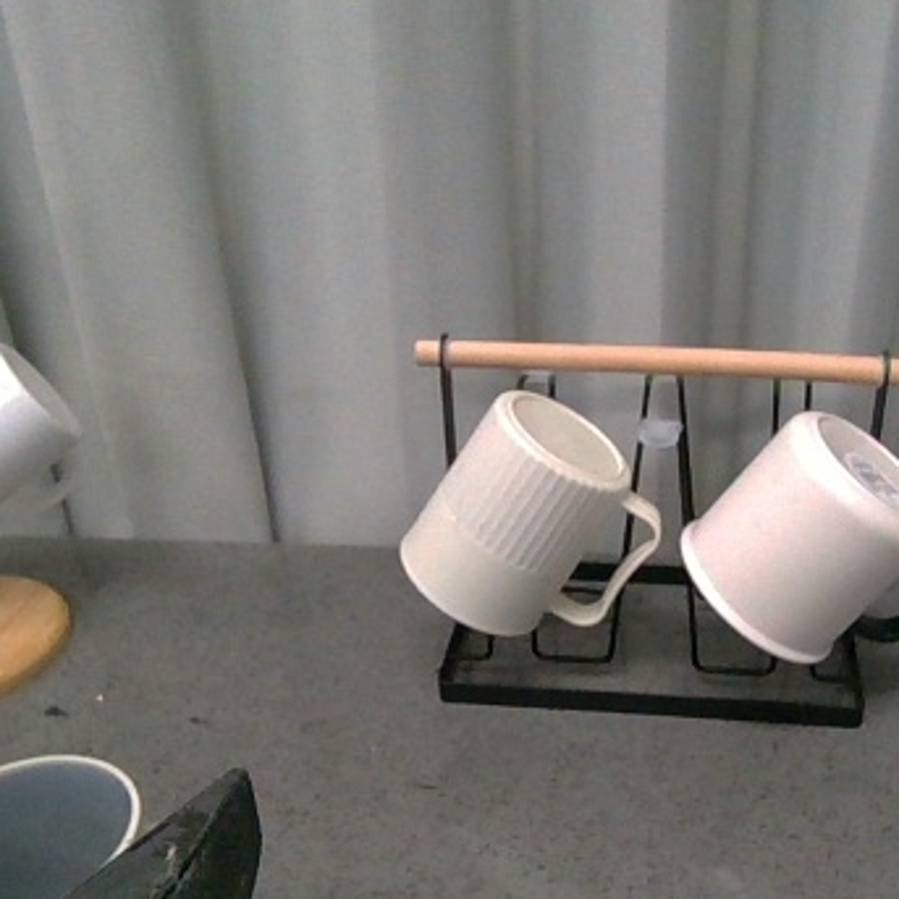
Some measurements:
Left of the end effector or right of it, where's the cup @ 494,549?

left

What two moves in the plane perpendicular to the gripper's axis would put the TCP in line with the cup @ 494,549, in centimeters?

5.3cm to the left, 16.9cm down

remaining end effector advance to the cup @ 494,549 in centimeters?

around 35.0cm

